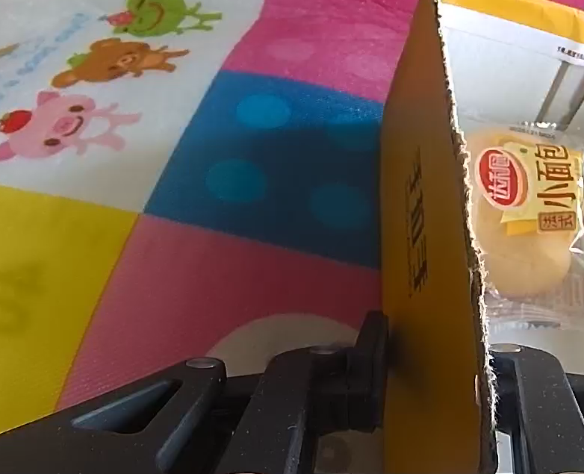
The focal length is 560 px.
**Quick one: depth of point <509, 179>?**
18.1 cm.

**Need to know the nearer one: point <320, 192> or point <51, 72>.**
Point <320, 192>.

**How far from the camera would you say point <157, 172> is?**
21.2 cm.

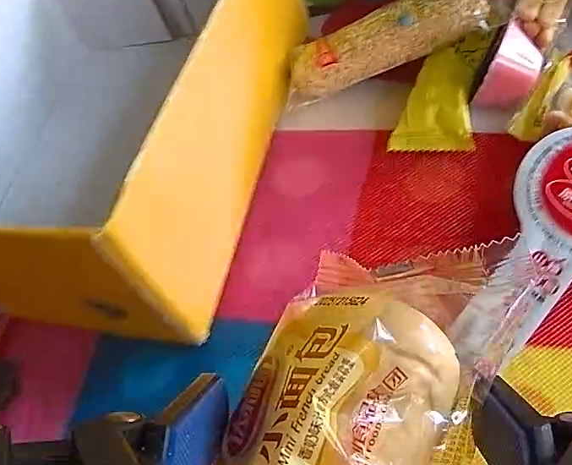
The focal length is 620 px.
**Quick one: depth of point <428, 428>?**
11.7 cm.

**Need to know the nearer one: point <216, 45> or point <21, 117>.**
Point <216, 45>.

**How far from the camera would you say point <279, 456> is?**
11.1 cm.

